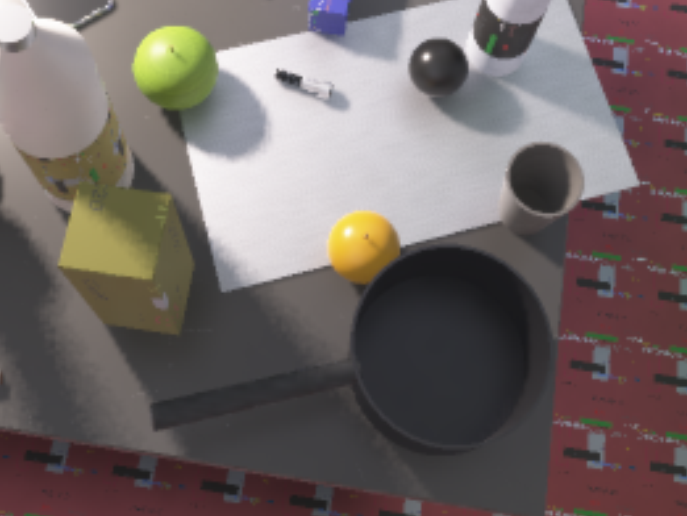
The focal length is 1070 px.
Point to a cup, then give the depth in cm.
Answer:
(540, 188), 103.0 cm

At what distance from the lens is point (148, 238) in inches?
31.57

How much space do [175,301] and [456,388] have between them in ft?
0.874

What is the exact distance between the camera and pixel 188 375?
98.9 cm

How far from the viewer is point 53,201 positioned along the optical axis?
3.318 feet

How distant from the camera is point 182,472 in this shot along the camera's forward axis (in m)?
1.886

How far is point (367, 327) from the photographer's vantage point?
3.291 ft

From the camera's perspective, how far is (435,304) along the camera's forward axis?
101.2 cm

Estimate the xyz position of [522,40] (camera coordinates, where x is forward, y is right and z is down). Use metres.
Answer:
(1.001, 0.170, -0.205)

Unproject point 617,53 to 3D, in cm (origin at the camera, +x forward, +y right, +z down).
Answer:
(212.5, 55.1, -40.9)

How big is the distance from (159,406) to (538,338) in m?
0.328

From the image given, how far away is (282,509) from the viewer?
6.163 feet

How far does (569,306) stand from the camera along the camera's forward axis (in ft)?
6.527
